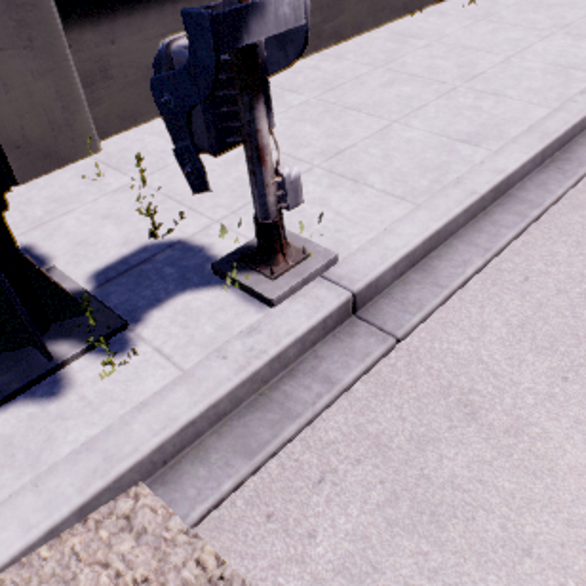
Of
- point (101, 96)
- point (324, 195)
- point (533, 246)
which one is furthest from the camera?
point (101, 96)

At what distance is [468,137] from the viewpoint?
607cm

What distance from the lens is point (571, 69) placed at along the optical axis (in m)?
7.23

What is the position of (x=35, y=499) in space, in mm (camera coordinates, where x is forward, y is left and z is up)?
(3330, 1327, -1063)

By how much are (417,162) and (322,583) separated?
156 inches

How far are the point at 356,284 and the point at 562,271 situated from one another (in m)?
1.71

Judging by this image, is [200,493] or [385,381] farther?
[385,381]

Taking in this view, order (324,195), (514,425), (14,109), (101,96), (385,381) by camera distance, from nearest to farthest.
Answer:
(514,425), (385,381), (324,195), (14,109), (101,96)

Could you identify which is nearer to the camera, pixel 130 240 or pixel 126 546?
pixel 126 546

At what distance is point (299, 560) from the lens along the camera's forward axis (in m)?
3.19

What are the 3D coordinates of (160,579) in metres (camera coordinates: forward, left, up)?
(3.07, 0.63, -1.38)

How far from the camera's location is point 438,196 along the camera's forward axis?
5.21 m

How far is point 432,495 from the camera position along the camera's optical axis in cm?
337

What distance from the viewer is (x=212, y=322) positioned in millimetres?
4292

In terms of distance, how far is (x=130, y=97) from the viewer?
6.89 metres

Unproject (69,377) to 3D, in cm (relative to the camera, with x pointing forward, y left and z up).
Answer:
(404, 141, -53)

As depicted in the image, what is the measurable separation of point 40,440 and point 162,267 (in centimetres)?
166

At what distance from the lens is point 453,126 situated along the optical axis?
6309 millimetres

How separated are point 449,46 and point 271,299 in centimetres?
585

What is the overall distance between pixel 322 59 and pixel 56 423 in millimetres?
6355

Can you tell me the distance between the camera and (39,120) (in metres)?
6.07

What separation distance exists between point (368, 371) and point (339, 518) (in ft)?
3.52

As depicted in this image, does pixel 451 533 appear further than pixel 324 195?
No
